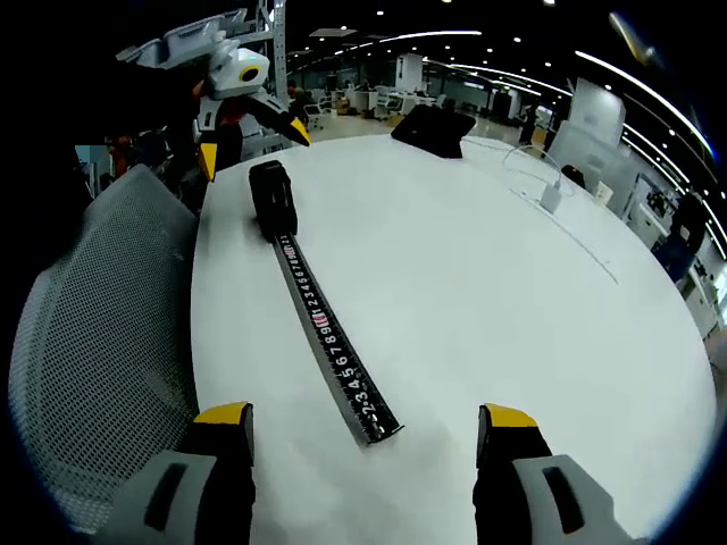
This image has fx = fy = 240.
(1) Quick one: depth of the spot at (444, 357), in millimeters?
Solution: 182 mm
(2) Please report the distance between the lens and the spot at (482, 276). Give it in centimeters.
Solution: 24.1 cm
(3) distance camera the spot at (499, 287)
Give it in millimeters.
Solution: 231 mm
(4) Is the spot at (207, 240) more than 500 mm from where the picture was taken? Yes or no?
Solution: No
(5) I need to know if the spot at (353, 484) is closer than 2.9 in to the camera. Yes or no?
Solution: No
